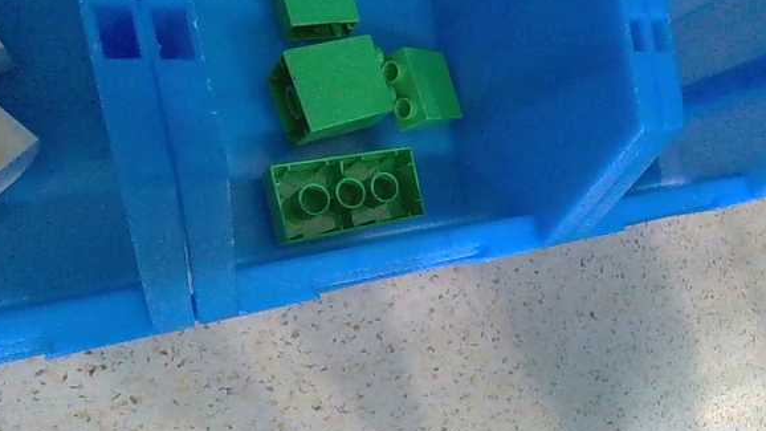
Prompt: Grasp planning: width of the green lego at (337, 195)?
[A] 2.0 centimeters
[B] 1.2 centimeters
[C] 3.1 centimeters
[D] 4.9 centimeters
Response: C

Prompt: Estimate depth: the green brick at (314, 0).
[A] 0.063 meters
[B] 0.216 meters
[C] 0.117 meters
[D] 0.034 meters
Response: B

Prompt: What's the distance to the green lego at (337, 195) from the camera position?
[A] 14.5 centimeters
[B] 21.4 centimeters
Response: B

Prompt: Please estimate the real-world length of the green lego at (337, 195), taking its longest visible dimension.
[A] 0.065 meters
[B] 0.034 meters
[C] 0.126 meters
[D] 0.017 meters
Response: A

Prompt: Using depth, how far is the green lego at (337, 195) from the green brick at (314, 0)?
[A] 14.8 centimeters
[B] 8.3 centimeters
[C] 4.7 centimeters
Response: B

